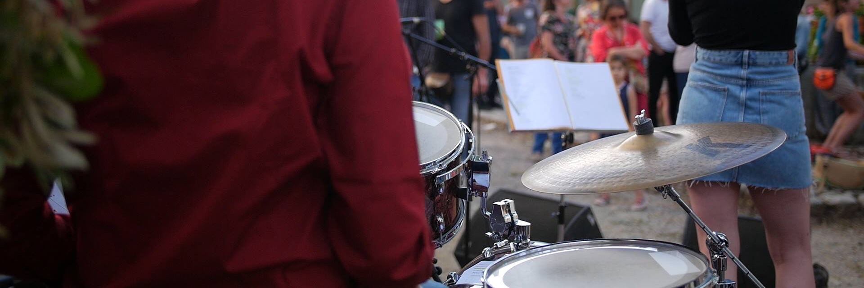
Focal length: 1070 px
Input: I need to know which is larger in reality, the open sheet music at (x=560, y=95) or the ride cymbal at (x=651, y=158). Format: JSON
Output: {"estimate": "ride cymbal"}
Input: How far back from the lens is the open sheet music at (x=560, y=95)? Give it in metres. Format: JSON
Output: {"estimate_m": 3.27}
